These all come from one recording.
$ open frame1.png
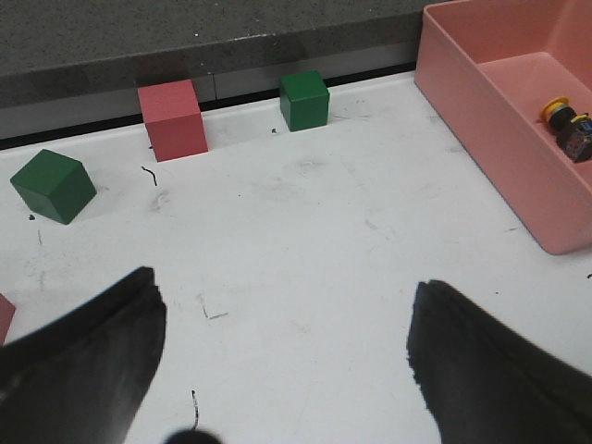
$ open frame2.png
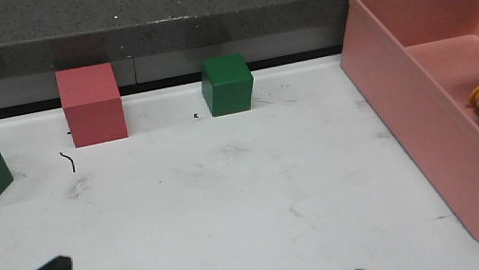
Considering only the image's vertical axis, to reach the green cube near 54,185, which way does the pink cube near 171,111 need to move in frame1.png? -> Down.
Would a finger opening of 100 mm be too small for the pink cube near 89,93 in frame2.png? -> No.
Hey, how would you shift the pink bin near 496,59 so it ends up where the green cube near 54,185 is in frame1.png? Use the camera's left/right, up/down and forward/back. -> 508 mm to the left, 184 mm down and 211 mm back.
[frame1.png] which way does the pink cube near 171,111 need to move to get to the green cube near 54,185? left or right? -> Left.
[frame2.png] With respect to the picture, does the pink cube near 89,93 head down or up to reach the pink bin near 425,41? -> Up.
